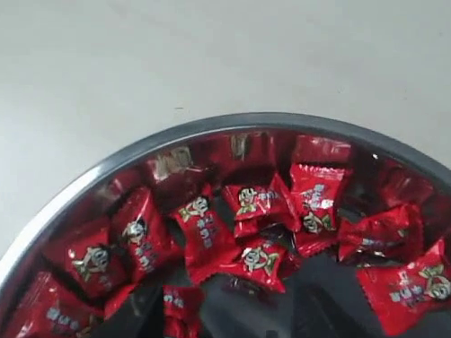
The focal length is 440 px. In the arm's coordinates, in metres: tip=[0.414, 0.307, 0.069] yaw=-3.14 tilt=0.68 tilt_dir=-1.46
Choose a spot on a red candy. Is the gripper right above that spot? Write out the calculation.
Red candy: at (417, 289)
Where the gripper would land: (243, 325)
Offset right in the image ≈ 0.074 m
Offset up in the image ≈ 0.016 m
Image right, in the arm's axes = (cos(yaw), sin(yaw)) = (cos(-3.14), sin(-3.14)) = (-1.000, -0.002)
Image up, in the arm's axes = (-sin(yaw), cos(yaw)) = (0.002, -1.000)
Move = offset right × image right + offset up × image up = 0.074 × (-1.000, -0.002) + 0.016 × (0.002, -1.000) = (-0.074, -0.016) m
Target = tip + move = (0.414, 0.307) + (-0.074, -0.016) = (0.340, 0.291) m
Distance to move = √((-0.074)² + (-0.016)²) = 0.076 m
Lined up (within 0.02 m)? 0.076 ≥ 0.02, so no
